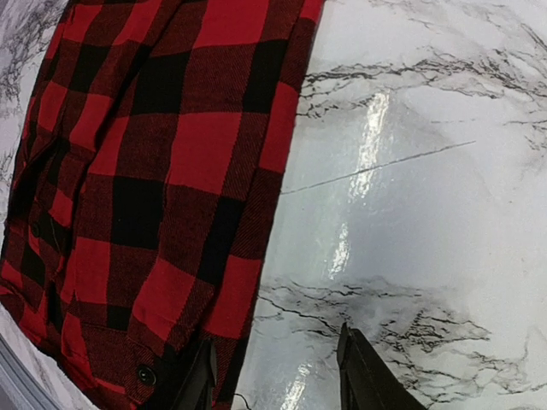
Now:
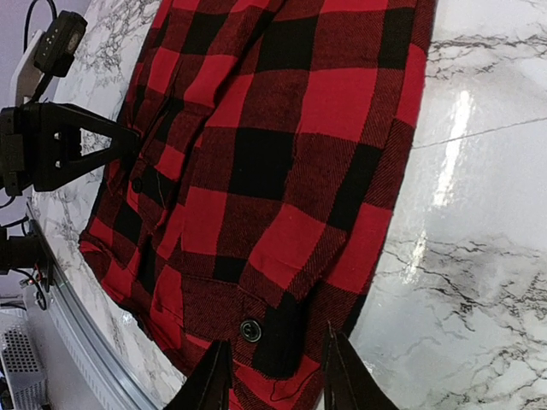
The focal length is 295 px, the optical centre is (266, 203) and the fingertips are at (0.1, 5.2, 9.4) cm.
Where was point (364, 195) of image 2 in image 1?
[230, 247]
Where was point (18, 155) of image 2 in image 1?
out of view
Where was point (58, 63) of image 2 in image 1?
out of view
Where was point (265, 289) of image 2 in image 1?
[149, 339]
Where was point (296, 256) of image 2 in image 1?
[170, 310]
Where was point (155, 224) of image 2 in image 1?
[55, 270]
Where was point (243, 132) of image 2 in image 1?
[118, 181]
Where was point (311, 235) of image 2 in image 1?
[182, 288]
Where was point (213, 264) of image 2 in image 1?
[105, 313]
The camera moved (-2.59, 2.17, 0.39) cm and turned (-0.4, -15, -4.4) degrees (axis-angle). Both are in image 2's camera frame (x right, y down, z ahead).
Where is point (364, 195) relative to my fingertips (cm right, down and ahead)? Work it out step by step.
Same point in image 1: (230, 247)
Lens distortion: small
Without the rotation = (230, 247) rotated by (0.4, 15, 4.4) degrees = (304, 245)
Shift in x = 304 - 364 = -60 px
Pixels from centre = 304 - 266 = 38 px
Depth = (focal length × move right - pixels from centre × move ahead) / shift = (295 × (-2.59) - 38 × 0.39) / (-60) = (-764.05 - 14.82) / (-60) = -778.87 / (-60) = 13.0 cm
Right of the camera ≈ 4.5 cm
Down from the camera ≈ -0.4 cm
From the fingertips = (right, down, depth) - fingertips = (4.5, -0.4, 13.0) - (0.1, 5.2, 9.4) = (4.4, -5.6, 3.6) cm
If I closed now, would that point be between the fingertips? no
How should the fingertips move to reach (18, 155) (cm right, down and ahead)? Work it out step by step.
Same point in image 1: out of view, so can't triangulate
Depth by eye ≈ 15.5 cm
Right of the camera ≈ -17.5 cm
Down from the camera ≈ -3.3 cm
From the fingertips = (right, down, depth) - fingertips = (-17.5, -3.3, 15.5) - (0.1, 5.2, 9.4) = (-17.6, -8.5, 6.1) cm
If I closed now, would that point be between the fingertips? no
